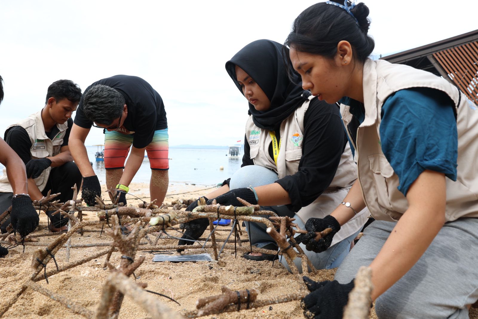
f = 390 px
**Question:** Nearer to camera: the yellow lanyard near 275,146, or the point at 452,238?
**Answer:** The point at 452,238

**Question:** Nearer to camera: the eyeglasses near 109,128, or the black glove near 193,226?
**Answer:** The black glove

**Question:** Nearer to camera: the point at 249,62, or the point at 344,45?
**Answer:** The point at 344,45

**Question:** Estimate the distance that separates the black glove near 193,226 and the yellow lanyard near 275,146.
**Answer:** About 41 cm

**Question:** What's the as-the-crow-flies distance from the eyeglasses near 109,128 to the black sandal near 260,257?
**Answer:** About 91 cm

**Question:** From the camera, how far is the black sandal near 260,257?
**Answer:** About 138 cm

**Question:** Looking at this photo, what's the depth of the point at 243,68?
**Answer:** About 133 cm

